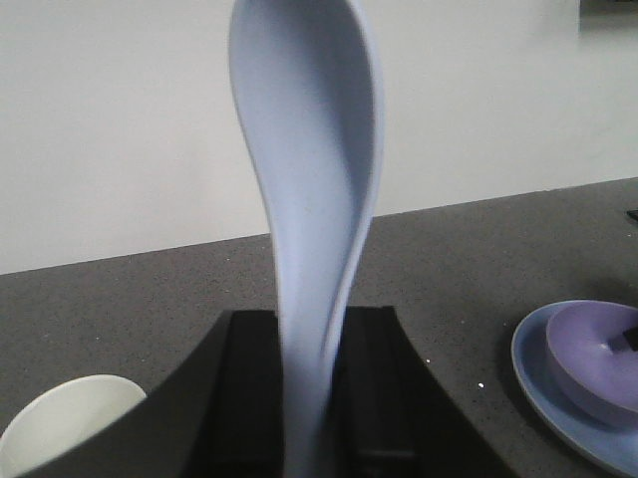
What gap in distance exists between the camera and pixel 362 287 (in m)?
0.628

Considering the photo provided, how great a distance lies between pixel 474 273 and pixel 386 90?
27.5cm

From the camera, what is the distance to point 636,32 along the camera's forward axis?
29.59 inches

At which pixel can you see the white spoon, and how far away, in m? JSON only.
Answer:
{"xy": [308, 149], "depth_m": 0.110}

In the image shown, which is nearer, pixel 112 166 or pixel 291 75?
pixel 291 75

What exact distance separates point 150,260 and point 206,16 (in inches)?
12.86

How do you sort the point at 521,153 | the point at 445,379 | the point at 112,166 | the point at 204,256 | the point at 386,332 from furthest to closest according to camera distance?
the point at 521,153, the point at 204,256, the point at 112,166, the point at 445,379, the point at 386,332

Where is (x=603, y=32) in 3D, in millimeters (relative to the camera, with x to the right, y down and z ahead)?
(439, -277, 735)

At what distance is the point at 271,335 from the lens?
0.342 feet

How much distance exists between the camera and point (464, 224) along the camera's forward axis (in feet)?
2.501

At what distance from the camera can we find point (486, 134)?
76.6 cm

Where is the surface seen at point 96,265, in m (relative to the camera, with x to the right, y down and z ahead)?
(-0.285, 0.063, 0.672)

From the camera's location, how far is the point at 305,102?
11.1 cm

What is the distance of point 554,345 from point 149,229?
512mm

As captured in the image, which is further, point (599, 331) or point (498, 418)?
point (599, 331)

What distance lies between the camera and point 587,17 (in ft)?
2.345

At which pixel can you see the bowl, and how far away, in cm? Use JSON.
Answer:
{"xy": [588, 364], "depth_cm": 49.2}

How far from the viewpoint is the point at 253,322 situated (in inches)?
4.25

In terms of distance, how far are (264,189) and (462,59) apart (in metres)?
0.664
